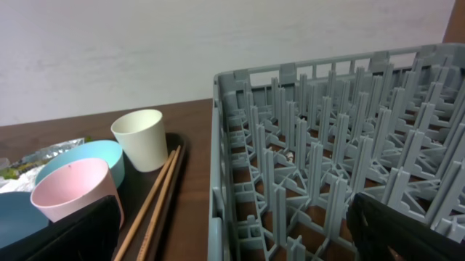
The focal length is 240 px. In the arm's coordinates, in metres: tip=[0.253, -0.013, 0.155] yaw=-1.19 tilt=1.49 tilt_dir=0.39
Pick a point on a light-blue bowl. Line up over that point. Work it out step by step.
Light-blue bowl: at (105, 149)
Going straight down, the gripper lands: below the image
Error right in the image ≈ -0.227 m
Error up in the image ≈ 0.254 m
Image right, in the arm's axes = (cos(yaw), sin(yaw)) = (cos(-1.19), sin(-1.19)) = (0.372, -0.928)
Image up, in the arm's axes = (-sin(yaw), cos(yaw)) = (0.928, 0.372)
Move = error right * image right + error up * image up = -0.227 * (0.372, -0.928) + 0.254 * (0.928, 0.372) = (0.151, 0.305) m
Goal = tip + move = (0.253, -0.013) + (0.151, 0.305) = (0.404, 0.292) m
Length of the move = sqrt(0.151^2 + 0.305^2) = 0.340 m
Lined up to begin with (within 0.02 m)? 0.340 >= 0.02, so no
